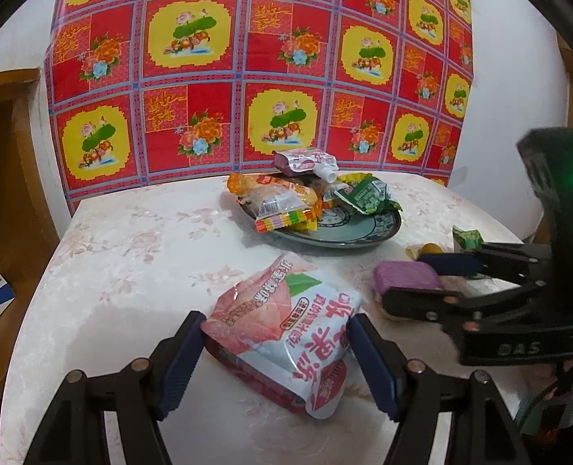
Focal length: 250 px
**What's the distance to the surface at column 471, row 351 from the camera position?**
74 millimetres

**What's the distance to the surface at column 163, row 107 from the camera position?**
284 millimetres

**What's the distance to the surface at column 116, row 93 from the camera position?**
242 millimetres

